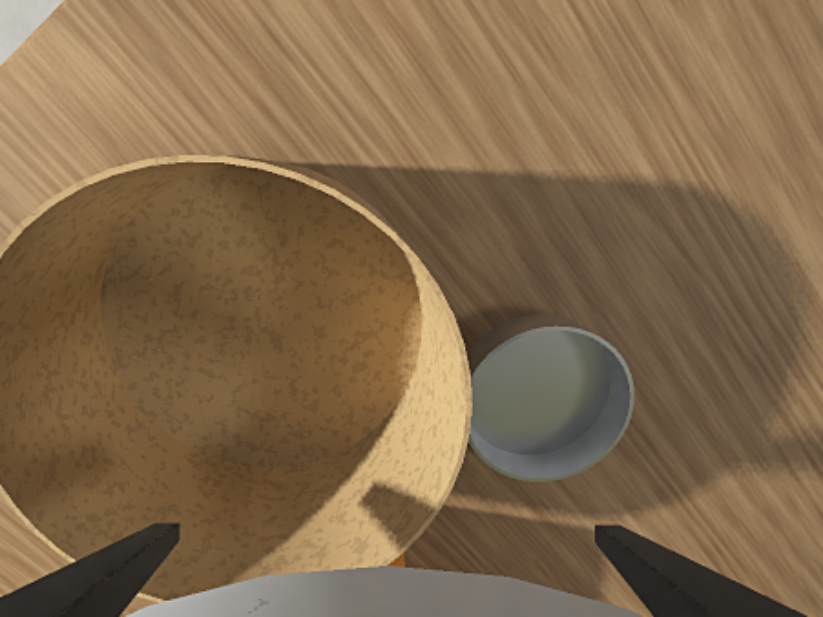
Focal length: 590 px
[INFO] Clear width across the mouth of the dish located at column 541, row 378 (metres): 0.054 m
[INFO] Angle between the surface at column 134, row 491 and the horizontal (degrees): 86 deg
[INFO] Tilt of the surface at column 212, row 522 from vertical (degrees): 4 deg
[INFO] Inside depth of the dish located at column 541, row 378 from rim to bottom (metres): 0.014 m
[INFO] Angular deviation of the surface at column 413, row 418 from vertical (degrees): 5 deg
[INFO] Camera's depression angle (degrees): 72 deg
